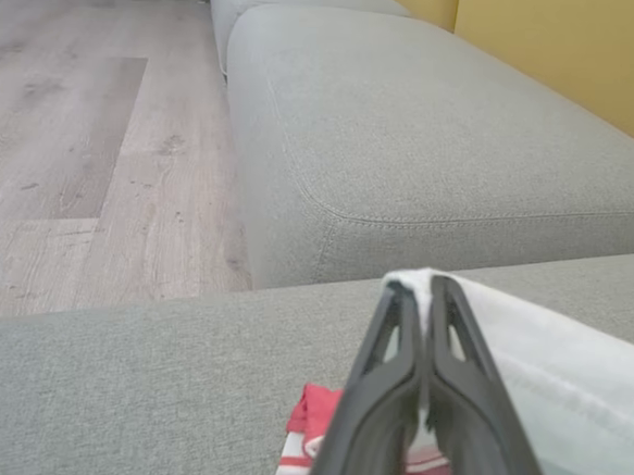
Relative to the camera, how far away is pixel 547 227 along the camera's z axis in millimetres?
521

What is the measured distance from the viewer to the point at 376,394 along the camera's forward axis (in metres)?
0.07

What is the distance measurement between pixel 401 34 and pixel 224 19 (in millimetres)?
652

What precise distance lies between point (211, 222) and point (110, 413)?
0.90 m

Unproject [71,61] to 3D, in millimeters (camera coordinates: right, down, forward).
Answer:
(-829, -605, 2007)

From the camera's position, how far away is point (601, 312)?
1.012ft

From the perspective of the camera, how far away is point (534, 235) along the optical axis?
519mm

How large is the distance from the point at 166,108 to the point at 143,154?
34.5cm

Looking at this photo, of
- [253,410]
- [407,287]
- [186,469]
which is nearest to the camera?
[407,287]

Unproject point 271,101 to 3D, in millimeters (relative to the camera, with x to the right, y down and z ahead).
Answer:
(-61, -191, 776)

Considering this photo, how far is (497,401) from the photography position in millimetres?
69

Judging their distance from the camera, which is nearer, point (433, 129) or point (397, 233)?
point (397, 233)

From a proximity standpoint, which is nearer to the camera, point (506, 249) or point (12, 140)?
point (506, 249)

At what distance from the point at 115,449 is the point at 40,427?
3.6cm

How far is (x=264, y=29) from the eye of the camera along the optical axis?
3.679ft

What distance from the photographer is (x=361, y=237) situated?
1.621 ft

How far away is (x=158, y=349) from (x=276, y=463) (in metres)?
0.10

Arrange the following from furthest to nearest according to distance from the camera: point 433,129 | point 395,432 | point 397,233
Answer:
point 433,129 → point 397,233 → point 395,432

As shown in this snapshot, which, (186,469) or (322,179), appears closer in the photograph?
(186,469)

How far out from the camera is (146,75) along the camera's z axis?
6.361 feet

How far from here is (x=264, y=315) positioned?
30.9 cm

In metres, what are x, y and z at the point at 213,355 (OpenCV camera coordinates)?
(-0.050, 0.059, 0.277)

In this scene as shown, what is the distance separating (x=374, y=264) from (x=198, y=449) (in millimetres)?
293
